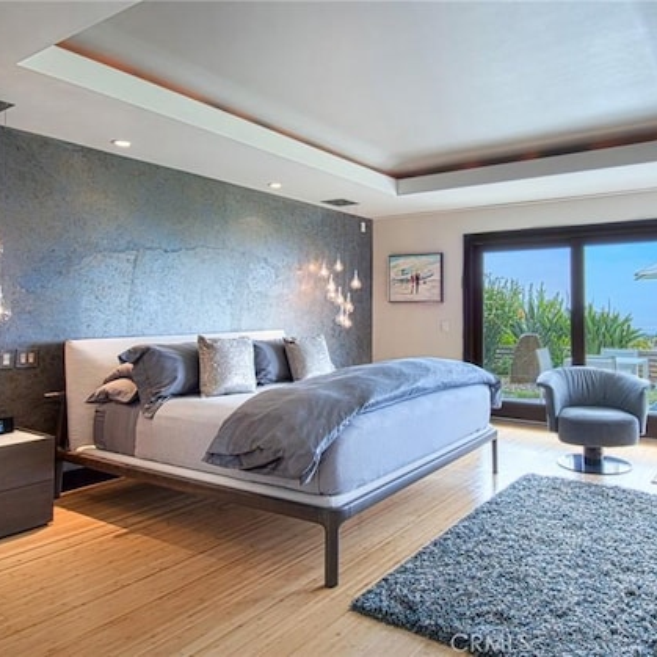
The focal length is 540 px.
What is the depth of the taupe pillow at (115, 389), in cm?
368.9
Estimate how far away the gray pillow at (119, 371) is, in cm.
384.1
